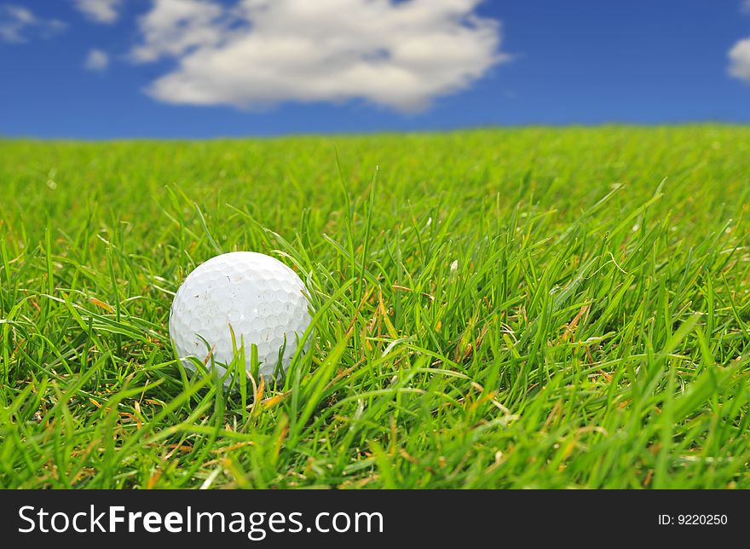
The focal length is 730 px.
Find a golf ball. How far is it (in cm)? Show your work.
Pixel: (239, 313)
Edge pixels: (170, 316), (308, 308)
Size in the image = √((308 - 170)² + (316 - 308)²) = 138 px
Actual size ≈ 4.2 cm
Depth = focal length × actual size / size in the image = 730 × 4.2 / 138 = 22.2 cm
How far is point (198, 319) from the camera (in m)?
0.222
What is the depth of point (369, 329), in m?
0.231
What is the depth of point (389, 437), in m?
0.202
